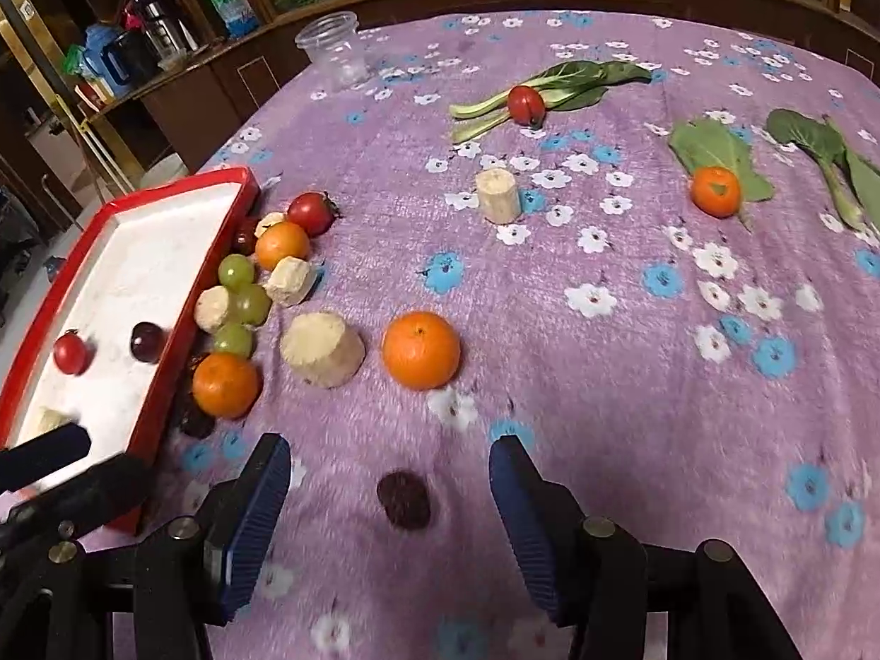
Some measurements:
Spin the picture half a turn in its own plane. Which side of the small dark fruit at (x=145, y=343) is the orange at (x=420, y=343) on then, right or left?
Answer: left
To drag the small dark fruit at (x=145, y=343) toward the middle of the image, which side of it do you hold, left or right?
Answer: right
